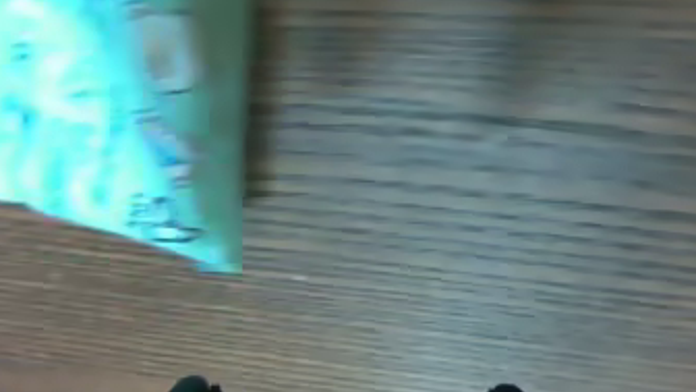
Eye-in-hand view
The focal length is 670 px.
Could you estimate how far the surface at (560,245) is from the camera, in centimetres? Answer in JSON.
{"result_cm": 12.5}

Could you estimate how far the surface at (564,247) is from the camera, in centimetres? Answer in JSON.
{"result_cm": 12.5}

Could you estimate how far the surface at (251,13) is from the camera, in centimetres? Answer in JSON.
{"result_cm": 10.5}

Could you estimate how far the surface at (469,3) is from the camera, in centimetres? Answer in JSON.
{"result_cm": 9.8}

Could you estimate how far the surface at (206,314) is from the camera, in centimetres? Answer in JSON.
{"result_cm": 15.9}

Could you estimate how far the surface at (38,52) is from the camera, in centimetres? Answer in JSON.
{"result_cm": 9.2}

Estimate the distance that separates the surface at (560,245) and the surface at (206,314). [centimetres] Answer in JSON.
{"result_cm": 8.2}

